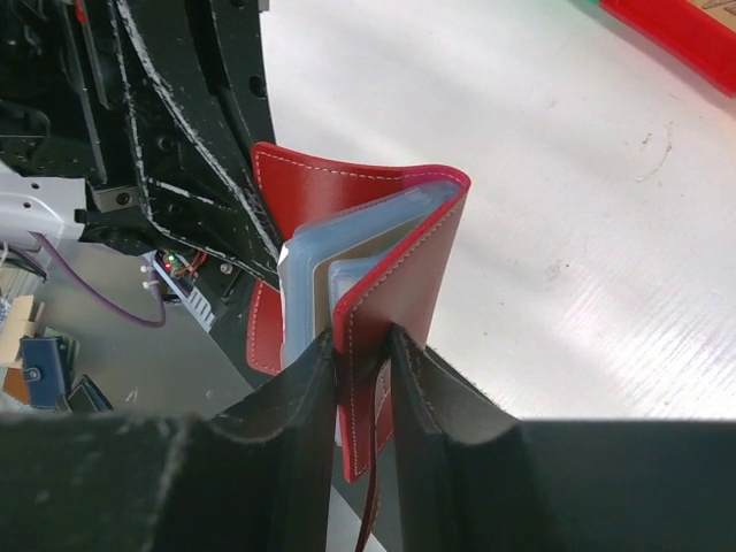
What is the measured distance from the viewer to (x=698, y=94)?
0.322m

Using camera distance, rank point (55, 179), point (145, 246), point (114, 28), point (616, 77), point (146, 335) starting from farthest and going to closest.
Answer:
point (146, 335) > point (145, 246) > point (55, 179) > point (616, 77) > point (114, 28)

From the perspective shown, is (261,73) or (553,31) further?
(553,31)

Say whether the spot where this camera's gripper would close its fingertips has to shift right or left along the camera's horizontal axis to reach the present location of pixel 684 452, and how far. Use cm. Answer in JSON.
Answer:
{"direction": "right", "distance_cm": 2.4}

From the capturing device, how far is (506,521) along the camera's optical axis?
0.042 meters

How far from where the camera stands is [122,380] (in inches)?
23.46

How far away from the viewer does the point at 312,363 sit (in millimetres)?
107

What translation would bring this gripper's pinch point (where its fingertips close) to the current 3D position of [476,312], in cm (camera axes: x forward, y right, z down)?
(23.5, 9.3, 0.8)

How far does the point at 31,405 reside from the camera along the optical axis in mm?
646

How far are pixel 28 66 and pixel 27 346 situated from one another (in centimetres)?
55.5

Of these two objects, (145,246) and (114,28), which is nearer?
(114,28)

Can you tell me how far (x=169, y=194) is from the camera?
7.54 inches

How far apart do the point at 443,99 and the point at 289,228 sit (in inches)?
12.08

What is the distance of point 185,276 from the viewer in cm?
55.7

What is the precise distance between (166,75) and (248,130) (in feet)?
0.108

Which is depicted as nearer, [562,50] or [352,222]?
[352,222]

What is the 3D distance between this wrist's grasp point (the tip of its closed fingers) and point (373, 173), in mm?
54

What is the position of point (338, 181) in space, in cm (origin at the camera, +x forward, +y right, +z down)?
(15.3, -1.0, -3.4)

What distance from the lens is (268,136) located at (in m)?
0.176

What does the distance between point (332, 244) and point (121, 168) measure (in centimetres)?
12.5

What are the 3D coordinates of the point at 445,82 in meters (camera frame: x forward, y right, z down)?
(0.416, 0.071, -0.186)

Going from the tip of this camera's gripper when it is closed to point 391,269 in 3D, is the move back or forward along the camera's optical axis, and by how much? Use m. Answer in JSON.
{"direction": "back", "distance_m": 0.025}

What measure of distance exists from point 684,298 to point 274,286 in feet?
0.968

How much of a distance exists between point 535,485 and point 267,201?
5.86 inches

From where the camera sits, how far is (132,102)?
170 millimetres

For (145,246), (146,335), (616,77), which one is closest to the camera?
(616,77)

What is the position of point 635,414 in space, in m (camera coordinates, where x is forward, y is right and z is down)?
(0.324, 0.194, 0.096)
